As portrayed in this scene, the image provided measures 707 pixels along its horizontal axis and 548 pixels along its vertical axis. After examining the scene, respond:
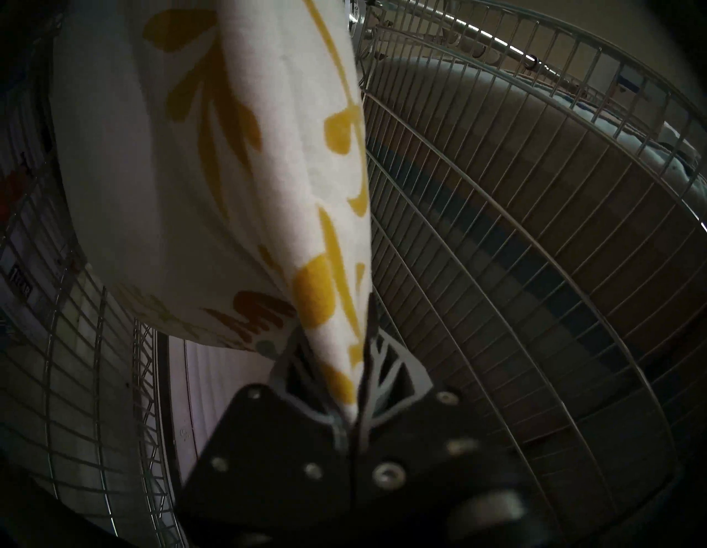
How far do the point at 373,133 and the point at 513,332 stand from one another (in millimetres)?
333

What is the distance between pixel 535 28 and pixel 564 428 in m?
0.33

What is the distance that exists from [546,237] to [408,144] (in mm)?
205

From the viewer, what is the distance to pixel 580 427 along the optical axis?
0.596ft

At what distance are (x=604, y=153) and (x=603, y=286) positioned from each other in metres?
0.09

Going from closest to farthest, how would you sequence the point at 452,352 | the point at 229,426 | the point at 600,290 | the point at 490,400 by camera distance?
the point at 229,426, the point at 600,290, the point at 490,400, the point at 452,352

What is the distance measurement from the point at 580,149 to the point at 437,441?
0.22 metres

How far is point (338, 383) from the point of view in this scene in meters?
0.07

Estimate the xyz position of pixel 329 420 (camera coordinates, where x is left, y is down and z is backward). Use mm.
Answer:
(5, 39, -67)

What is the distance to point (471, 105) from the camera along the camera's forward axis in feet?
0.79

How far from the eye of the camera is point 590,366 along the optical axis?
6.91 inches

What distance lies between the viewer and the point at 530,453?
226 mm

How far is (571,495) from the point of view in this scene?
0.18 m

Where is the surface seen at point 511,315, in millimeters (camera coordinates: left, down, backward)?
(-151, 44, -238)

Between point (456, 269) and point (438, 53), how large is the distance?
0.779 ft

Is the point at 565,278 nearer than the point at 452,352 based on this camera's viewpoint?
Yes

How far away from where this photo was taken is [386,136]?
14.57 inches

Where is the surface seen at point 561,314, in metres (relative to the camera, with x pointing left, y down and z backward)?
(-0.170, 0.037, -0.195)

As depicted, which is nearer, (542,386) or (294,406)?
(294,406)

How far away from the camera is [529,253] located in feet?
0.70

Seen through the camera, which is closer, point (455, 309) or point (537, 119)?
point (537, 119)

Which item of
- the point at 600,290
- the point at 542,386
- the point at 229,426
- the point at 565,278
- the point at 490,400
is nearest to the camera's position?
the point at 229,426

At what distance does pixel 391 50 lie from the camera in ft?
1.08
